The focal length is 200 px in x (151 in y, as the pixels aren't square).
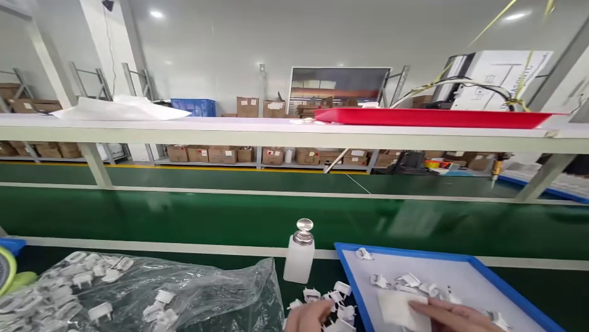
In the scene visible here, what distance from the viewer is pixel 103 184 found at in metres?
0.795

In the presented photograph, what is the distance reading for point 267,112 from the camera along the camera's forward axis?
2.941 meters

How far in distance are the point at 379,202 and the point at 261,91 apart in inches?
95.70

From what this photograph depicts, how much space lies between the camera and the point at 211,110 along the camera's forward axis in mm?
2932

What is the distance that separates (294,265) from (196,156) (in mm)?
3311

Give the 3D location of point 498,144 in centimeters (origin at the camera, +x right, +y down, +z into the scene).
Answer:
(40.0, -5.4, 48.7)

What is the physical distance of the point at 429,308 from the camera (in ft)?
0.923

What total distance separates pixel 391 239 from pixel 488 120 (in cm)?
139.8

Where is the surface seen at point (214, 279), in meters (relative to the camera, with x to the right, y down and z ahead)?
(-0.161, 0.305, 0.349)

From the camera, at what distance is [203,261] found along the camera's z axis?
0.515 meters

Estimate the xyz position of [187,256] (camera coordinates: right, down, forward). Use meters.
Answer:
(-0.318, 0.358, 0.508)

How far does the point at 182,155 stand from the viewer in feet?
10.450

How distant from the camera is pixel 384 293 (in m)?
0.307

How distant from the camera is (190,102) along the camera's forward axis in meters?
2.665

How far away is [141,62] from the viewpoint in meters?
2.712
